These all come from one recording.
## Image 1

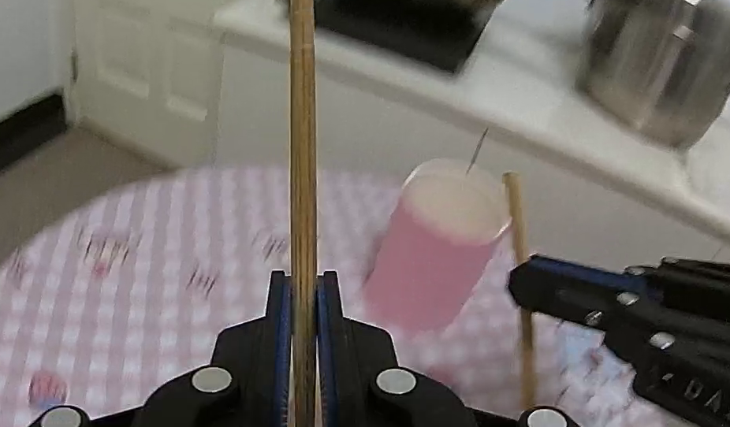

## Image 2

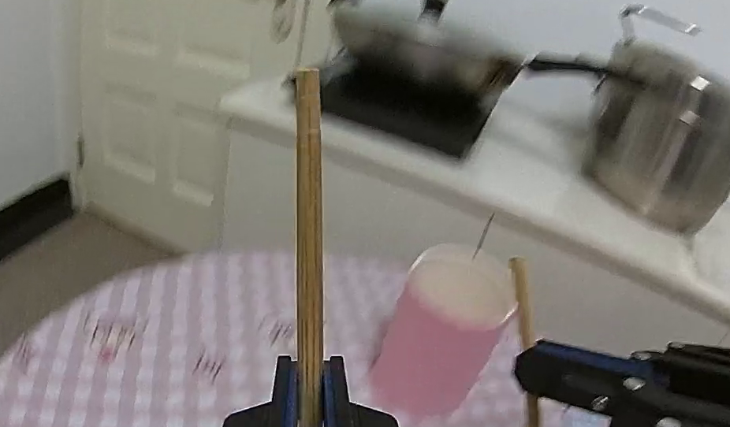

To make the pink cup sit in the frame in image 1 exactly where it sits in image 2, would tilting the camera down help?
no
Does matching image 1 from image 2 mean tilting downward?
yes
